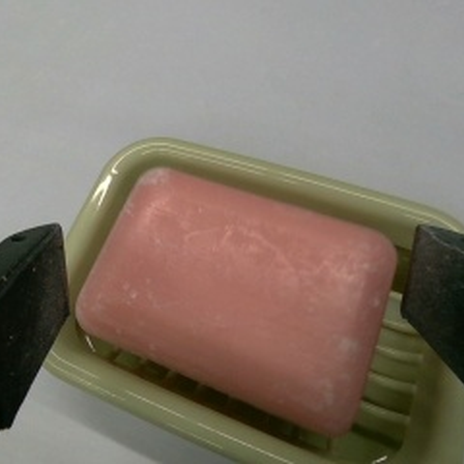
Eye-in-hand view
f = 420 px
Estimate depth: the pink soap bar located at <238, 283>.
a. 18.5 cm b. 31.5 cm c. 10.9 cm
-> c
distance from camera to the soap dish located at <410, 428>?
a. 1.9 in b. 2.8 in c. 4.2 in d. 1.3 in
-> c
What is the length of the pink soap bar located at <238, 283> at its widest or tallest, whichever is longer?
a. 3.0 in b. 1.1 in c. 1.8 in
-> a
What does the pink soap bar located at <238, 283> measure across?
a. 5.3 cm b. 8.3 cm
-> a
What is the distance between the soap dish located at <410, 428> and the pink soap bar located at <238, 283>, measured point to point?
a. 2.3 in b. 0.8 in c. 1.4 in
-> a
